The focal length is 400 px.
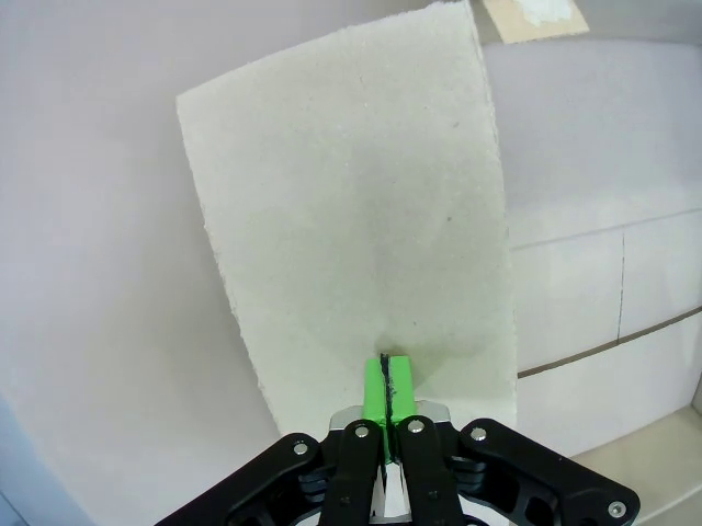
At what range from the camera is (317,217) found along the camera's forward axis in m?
0.136

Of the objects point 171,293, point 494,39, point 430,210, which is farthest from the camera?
point 171,293

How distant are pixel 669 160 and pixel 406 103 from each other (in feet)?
0.764

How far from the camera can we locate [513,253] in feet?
0.778

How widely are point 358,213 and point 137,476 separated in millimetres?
378

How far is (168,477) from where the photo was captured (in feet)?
1.066

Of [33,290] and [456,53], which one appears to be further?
[33,290]

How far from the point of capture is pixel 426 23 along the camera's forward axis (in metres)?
0.105

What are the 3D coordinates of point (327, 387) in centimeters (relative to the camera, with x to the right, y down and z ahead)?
(-0.9, 5.1, 16.1)

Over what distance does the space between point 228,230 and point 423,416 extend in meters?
0.095

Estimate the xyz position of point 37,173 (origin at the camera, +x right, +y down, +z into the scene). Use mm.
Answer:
(-235, -70, 229)

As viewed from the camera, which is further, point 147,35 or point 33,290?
point 33,290

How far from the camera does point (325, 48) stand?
11.5 centimetres

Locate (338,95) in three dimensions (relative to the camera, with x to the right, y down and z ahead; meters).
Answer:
(-0.003, -0.055, 0.120)

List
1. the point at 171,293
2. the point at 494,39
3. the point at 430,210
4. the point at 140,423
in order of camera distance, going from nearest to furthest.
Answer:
the point at 430,210 → the point at 494,39 → the point at 171,293 → the point at 140,423

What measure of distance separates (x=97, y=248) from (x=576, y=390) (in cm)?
38.2

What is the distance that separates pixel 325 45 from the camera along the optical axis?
4.50 inches

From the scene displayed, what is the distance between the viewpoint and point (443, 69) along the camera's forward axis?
109 mm

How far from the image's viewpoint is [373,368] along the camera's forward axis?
14.3 centimetres

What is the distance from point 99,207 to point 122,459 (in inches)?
10.13

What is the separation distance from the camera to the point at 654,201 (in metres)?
0.221

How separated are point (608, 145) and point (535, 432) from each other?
0.230 metres

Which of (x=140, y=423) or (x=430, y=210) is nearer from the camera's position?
(x=430, y=210)
